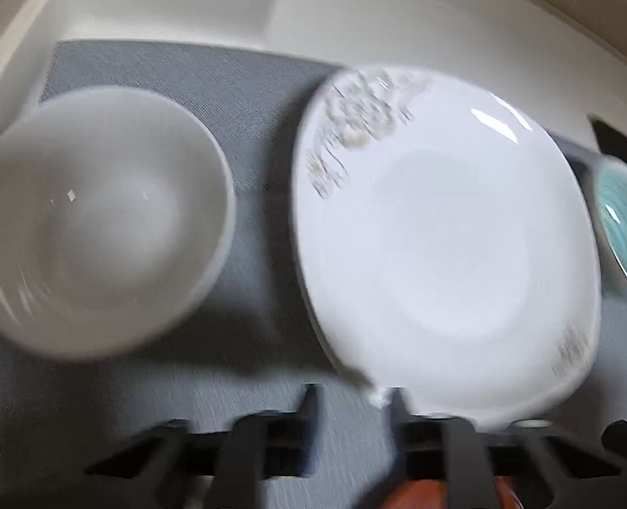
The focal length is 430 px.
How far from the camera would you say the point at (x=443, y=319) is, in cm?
22.9 cm
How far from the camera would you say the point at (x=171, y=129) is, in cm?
20.0 cm
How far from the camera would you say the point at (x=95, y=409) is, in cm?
16.9 cm
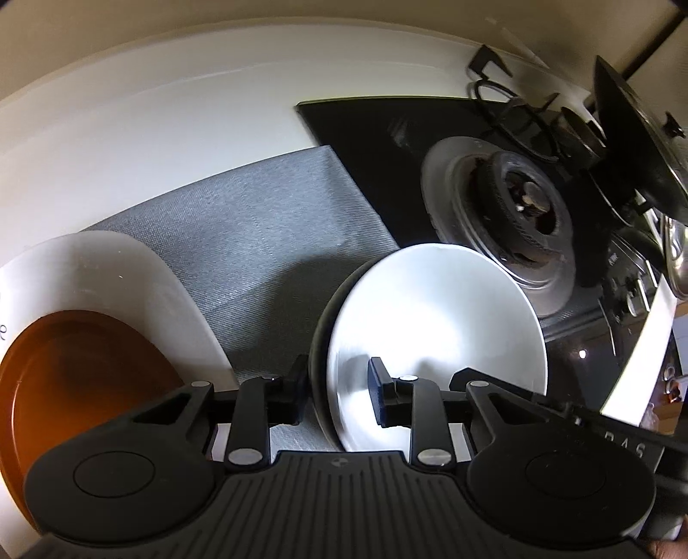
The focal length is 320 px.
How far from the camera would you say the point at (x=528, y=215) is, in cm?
24.2 cm
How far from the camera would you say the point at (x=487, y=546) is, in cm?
3.4 cm
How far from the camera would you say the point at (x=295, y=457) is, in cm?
6.0 cm
